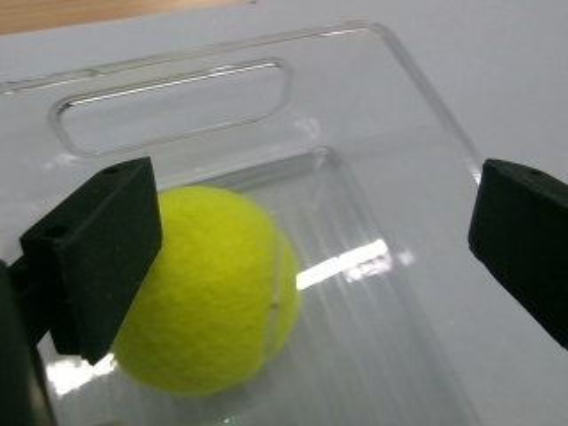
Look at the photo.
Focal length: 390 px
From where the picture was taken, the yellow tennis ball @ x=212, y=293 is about 117 mm away.
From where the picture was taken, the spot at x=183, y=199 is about 122 mm away.
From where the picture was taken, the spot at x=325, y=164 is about 198 mm away.
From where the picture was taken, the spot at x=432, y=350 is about 159 mm away.
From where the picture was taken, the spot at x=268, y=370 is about 146 mm away.
